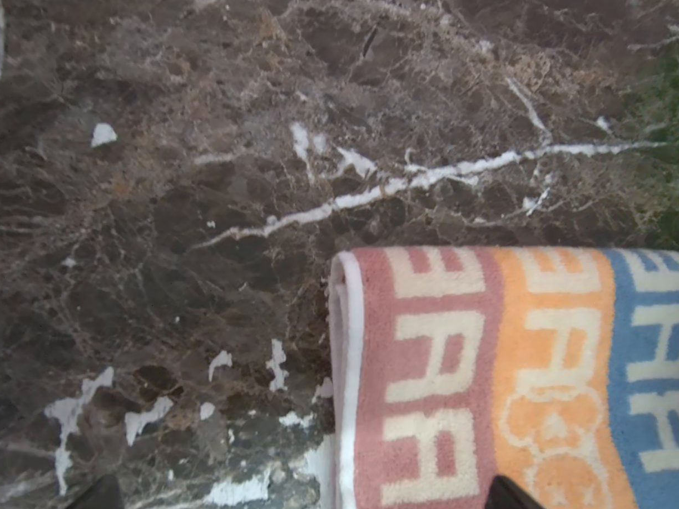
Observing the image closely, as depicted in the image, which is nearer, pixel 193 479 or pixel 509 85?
pixel 193 479

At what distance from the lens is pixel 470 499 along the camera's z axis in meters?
0.156

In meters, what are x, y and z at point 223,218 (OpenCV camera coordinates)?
(-0.052, -0.014, 0.161)

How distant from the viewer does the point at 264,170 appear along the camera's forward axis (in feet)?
0.560

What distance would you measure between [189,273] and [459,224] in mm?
132

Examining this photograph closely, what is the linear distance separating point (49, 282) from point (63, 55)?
89 millimetres

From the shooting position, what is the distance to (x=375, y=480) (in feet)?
0.483

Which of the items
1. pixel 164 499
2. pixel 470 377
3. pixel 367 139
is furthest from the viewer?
pixel 367 139

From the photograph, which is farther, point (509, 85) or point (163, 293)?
point (509, 85)

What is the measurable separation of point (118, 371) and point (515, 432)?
0.557 feet

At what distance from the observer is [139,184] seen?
0.152m

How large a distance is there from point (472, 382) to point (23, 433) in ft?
0.587

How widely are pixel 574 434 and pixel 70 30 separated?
275 mm

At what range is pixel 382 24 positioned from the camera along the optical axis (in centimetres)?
20.3

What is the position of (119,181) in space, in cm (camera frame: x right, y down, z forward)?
(-9.2, -2.8, 15.0)

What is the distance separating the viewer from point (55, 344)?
5.22 inches

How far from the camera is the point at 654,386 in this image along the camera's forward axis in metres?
0.192

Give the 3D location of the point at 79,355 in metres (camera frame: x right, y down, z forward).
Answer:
(-0.102, 0.037, 0.135)

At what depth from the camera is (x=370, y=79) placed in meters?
0.195

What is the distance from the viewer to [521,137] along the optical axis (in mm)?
219

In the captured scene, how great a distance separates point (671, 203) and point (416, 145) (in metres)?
0.165

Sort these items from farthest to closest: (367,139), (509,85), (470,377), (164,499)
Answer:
(509,85)
(367,139)
(470,377)
(164,499)

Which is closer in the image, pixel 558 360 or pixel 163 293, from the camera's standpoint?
pixel 163 293
